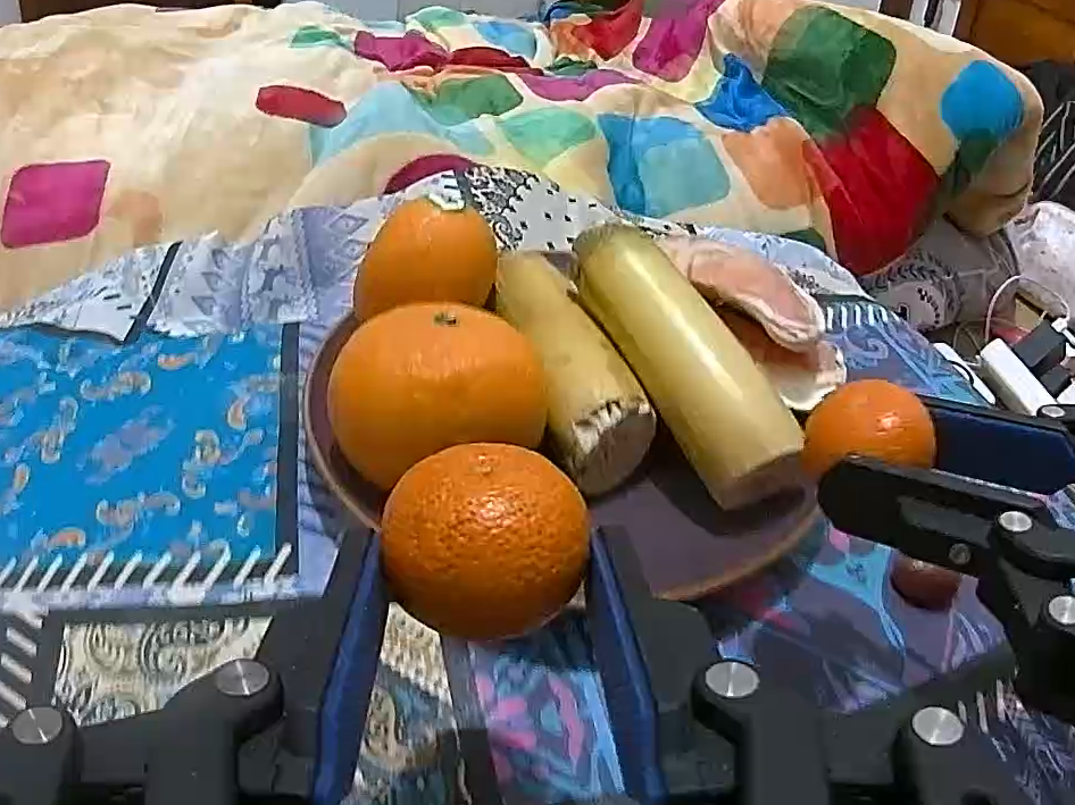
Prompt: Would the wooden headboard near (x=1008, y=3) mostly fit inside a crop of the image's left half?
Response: No.

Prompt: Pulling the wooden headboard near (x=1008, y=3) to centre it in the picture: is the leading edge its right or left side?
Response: Left.

